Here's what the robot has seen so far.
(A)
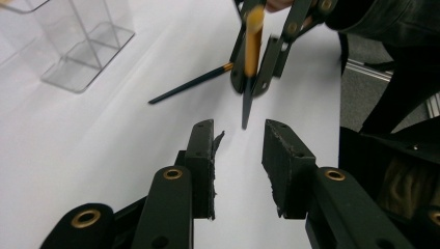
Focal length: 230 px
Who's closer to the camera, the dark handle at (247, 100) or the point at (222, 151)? The dark handle at (247, 100)
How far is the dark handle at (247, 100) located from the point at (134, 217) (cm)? Approximately 10.0 cm
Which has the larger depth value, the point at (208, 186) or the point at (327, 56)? The point at (327, 56)
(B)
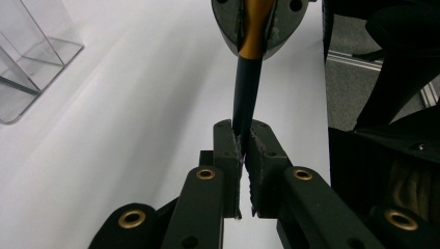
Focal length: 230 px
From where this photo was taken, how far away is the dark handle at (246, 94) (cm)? Approximately 8.9 cm
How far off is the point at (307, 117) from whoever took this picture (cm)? Approximately 24.6 cm
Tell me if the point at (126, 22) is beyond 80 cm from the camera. Nope
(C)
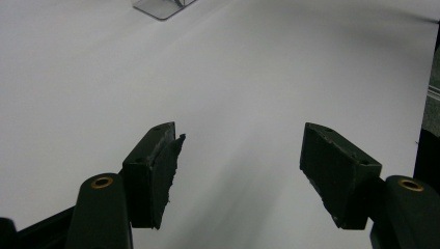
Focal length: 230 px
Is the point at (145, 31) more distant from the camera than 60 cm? Nope
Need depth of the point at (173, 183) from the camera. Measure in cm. Approximately 17.3 cm
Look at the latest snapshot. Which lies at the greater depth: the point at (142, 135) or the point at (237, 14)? The point at (237, 14)
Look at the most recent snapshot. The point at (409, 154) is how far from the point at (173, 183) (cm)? Approximately 21.0 cm
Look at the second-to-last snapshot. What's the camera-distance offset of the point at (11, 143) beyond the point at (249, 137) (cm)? Approximately 10.4 cm
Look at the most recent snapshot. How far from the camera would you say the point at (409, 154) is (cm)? Approximately 20.2 cm
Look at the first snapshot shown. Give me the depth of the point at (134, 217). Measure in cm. Approximately 6.5 cm
